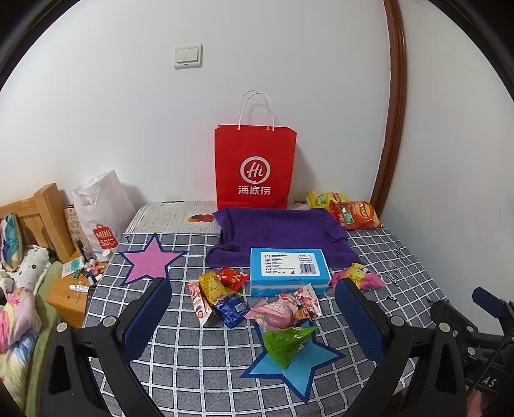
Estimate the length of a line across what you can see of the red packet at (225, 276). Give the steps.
True size ≈ 6.0 cm
Edge pixels: (216, 273), (243, 283)
Size in pixels = sqrt((243 - 216)^2 + (283 - 273)^2) = 29 px
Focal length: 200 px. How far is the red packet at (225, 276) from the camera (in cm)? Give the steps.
Depth = focal length * true size / size in pixels = 200 * 6.0 / 29 = 41.4 cm
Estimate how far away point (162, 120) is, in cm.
53.2
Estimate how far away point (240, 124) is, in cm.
57.3
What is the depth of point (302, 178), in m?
0.72
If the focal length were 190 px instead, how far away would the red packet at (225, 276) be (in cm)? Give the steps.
Depth = focal length * true size / size in pixels = 190 * 6.0 / 29 = 39.3 cm
